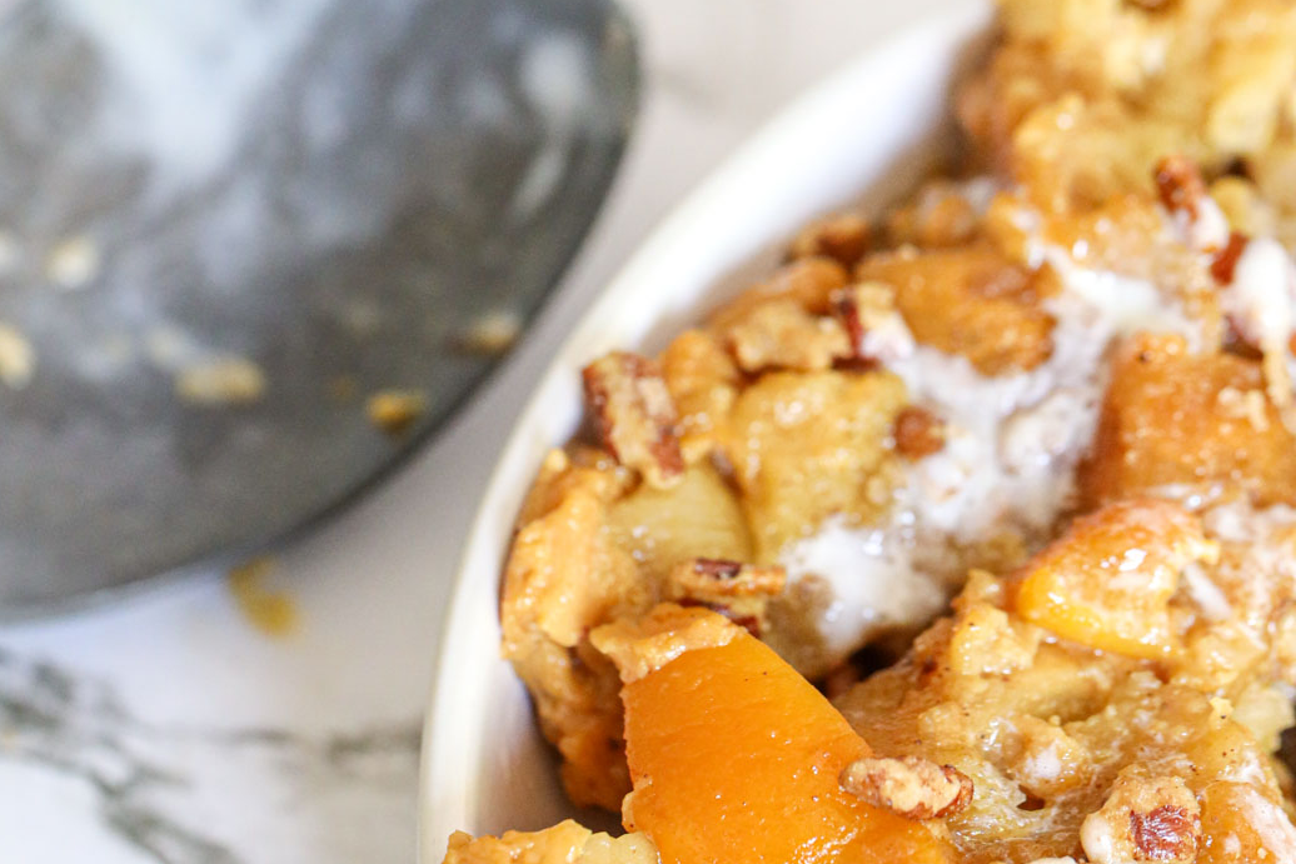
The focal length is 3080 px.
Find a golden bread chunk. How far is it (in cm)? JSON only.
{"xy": [594, 585], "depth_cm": 34.1}
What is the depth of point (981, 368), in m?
0.358
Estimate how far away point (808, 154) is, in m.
0.385
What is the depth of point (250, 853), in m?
0.394
